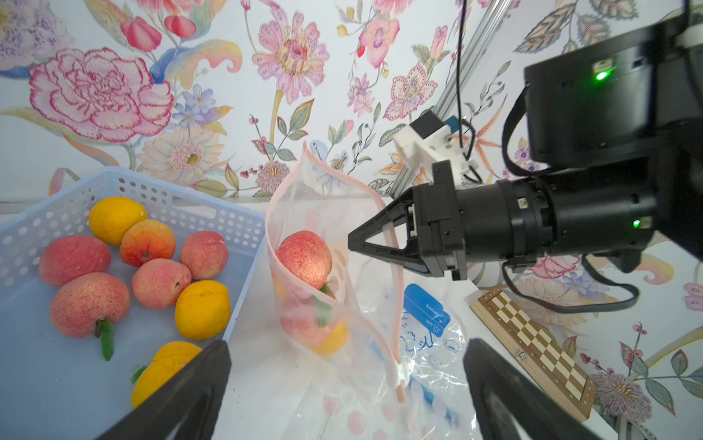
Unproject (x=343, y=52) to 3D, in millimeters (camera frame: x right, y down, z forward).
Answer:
(-9, -323, 528)

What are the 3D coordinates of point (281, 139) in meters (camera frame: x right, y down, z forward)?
(-0.155, -0.163, 0.575)

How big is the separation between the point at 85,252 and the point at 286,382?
0.284 metres

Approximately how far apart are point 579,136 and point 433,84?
0.670 metres

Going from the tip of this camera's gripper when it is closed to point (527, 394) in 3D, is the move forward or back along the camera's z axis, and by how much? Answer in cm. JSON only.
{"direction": "back", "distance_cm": 2.8}

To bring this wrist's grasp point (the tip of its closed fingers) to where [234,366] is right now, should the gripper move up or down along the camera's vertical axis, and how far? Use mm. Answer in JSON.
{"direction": "down", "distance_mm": 129}

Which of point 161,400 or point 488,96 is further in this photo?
point 488,96

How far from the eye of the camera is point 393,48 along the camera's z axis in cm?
58.0

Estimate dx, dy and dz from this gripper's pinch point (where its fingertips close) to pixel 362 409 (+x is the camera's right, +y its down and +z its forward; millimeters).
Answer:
(19, 195, 237)

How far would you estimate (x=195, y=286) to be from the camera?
1.020 feet

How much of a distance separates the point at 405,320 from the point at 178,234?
0.419m

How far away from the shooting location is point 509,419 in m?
0.079

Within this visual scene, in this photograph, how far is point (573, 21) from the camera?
0.539 m

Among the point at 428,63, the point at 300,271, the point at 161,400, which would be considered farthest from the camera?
the point at 428,63

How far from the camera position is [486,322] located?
55.2cm

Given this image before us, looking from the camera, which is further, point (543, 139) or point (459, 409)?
point (459, 409)

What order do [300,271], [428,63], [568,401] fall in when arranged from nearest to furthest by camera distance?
[300,271], [568,401], [428,63]

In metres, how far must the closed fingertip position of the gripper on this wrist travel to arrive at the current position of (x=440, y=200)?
0.112

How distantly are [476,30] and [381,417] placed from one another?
2.799 feet

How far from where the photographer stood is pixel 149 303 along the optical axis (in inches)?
11.63

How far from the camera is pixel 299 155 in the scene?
629 mm

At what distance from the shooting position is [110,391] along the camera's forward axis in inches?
9.87

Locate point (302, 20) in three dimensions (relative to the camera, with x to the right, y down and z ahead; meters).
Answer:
(-0.084, -0.333, 0.451)

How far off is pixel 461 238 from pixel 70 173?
0.575m

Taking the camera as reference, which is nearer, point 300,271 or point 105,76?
point 300,271

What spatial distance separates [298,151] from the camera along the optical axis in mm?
621

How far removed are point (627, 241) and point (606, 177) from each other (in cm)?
3.6
